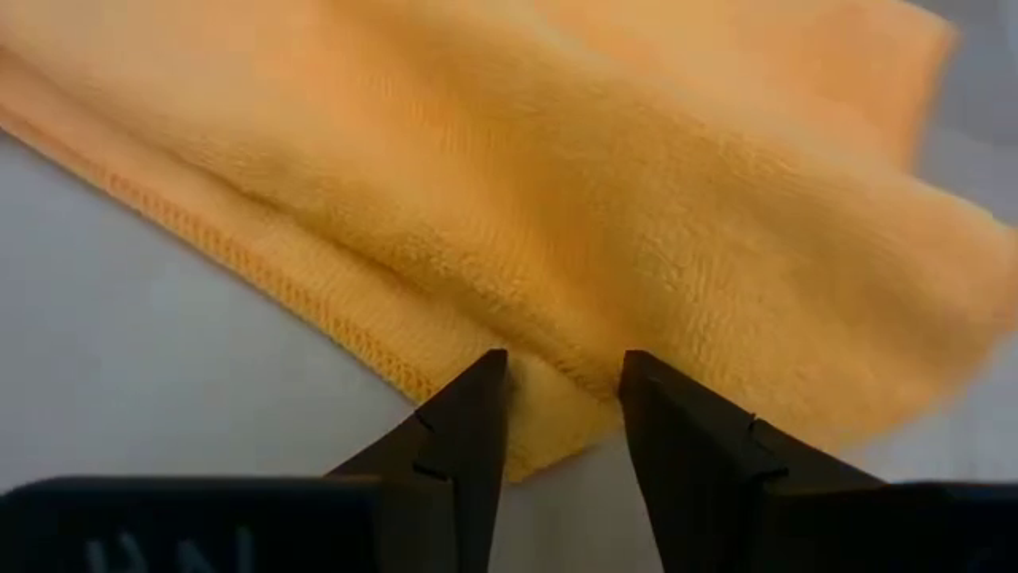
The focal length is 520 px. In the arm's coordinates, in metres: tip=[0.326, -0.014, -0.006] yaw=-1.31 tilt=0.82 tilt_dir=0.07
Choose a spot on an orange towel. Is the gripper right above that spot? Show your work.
Orange towel: pixel (563, 180)
Going straight down, the gripper lands at: (561, 381)
Offset right in the picture ≈ -0.003 m
Offset up in the picture ≈ 0.039 m
Picture right, in the arm's axes = (cos(yaw), sin(yaw)) = (cos(-1.31), sin(-1.31)) = (0.258, -0.966)
Picture up, in the arm's axes = (-sin(yaw), cos(yaw)) = (0.966, 0.258)
Move = offset right × picture right + offset up × picture up = -0.003 × (0.258, -0.966) + 0.039 × (0.966, 0.258) = (0.037, 0.013) m
Goal = tip + move = (0.326, -0.014) + (0.037, 0.013) = (0.363, -0.001) m
Distance to move = √(0.037² + 0.013²) = 0.039 m
Lined up (within 0.02 m)? 0.039 ≥ 0.02, so no
